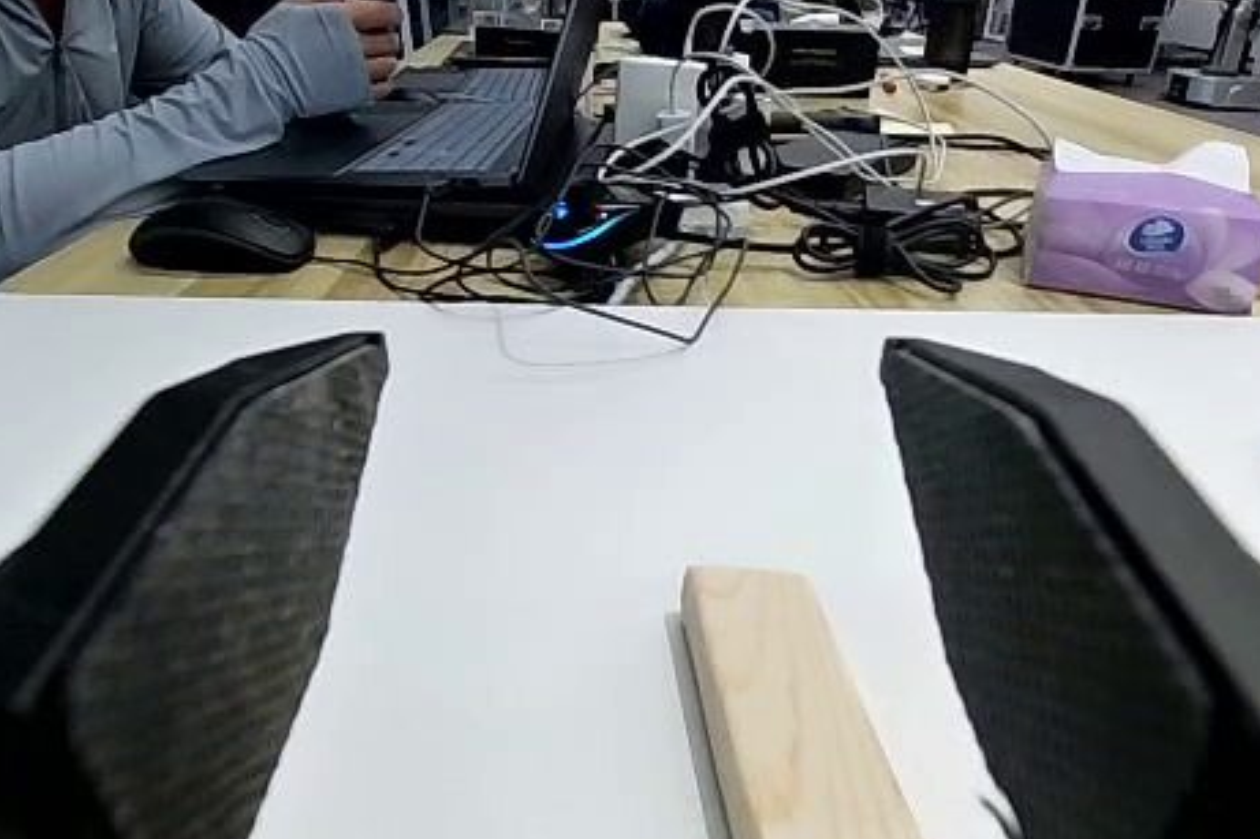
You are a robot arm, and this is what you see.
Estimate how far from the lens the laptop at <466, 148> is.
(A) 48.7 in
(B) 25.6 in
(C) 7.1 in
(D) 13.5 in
B
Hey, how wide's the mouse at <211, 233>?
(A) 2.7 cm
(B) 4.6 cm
B
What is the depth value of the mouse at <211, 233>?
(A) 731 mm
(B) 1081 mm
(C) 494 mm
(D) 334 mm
C
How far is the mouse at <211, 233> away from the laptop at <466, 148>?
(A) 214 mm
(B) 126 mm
A
